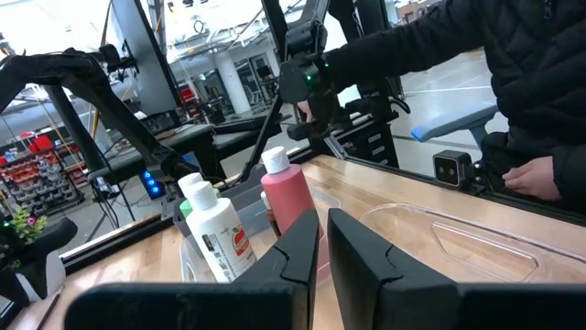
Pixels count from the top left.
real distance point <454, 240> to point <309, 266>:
35.0 cm
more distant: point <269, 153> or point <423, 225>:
point <423, 225>
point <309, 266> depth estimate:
6.4 cm
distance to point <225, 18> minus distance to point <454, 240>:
330.4 cm
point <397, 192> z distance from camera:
50.3 cm
